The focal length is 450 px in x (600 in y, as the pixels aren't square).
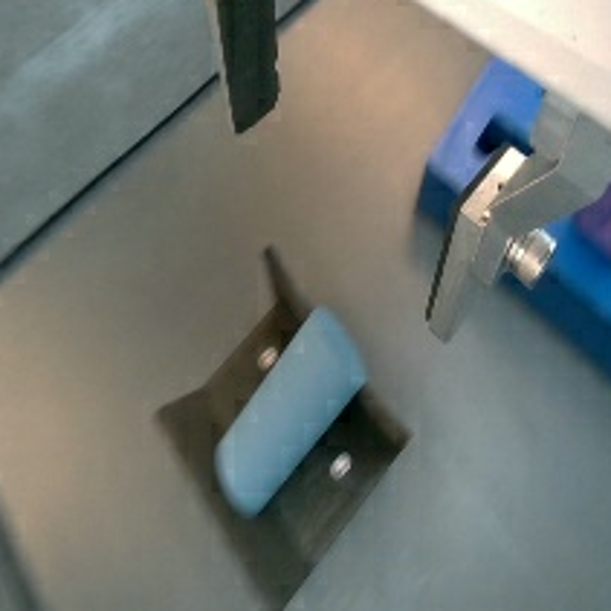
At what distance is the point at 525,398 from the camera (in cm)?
31.8

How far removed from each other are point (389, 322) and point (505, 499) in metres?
0.119

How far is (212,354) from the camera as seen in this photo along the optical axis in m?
0.339

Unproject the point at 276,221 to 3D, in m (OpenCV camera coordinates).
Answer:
(-0.023, -0.051, 0.366)

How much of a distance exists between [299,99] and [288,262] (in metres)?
0.119

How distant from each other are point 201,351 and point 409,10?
1.004ft

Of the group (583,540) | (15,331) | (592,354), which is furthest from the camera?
(15,331)

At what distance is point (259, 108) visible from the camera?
0.529 ft

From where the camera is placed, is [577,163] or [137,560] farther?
[137,560]

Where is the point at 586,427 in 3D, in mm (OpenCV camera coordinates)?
(197, 64, 310)

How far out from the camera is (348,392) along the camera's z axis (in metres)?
0.248

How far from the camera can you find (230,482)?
0.281m

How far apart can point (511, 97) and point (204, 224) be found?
9.79 inches

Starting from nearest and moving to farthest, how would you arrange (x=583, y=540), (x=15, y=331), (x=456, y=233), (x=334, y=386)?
(x=456, y=233) < (x=334, y=386) < (x=583, y=540) < (x=15, y=331)

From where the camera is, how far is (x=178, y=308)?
0.351m

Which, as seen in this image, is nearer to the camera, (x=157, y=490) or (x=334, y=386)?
(x=334, y=386)

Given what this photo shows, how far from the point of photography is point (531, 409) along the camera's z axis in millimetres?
316

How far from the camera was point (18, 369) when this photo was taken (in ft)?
1.133

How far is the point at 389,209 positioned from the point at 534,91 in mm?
126

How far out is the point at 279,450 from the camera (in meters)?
0.264

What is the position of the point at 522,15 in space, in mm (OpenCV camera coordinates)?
(36, -36, 72)

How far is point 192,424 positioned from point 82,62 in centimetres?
23.6
